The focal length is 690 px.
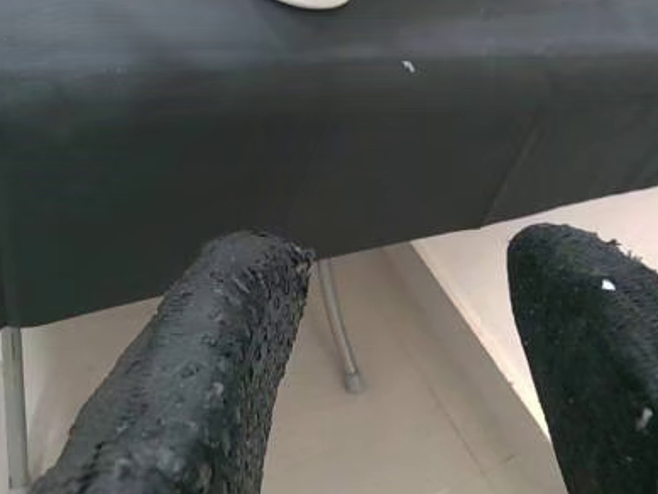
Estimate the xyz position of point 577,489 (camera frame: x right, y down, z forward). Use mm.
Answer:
(28, 27, 79)

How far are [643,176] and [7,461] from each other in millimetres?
750

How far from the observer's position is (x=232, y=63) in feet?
0.840

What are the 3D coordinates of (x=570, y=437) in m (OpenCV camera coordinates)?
(0.028, 0.022, 0.080)

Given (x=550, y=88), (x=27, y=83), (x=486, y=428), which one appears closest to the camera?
(x=27, y=83)

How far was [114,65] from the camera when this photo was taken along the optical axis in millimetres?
237

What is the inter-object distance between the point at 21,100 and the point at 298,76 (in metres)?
0.100

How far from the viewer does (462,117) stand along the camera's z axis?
323mm

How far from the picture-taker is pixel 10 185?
239 millimetres

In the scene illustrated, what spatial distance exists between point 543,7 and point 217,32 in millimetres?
203

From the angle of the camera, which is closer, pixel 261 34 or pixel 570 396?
pixel 570 396

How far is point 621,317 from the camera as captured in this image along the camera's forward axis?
0.072 m

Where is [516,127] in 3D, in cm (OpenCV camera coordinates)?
(9.8, -6.2, 35.2)

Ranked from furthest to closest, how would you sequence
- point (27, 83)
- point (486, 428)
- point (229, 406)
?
1. point (486, 428)
2. point (27, 83)
3. point (229, 406)

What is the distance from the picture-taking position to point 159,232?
0.287 metres

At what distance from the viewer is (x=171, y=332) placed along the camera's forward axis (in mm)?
70

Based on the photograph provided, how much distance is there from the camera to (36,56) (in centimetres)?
23.0

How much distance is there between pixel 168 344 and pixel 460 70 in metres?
0.267

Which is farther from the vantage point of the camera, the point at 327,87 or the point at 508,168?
the point at 508,168

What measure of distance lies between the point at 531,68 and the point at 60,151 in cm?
22.1

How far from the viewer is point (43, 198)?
24.9 centimetres

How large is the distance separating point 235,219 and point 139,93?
0.257 feet

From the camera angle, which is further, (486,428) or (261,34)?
(486,428)
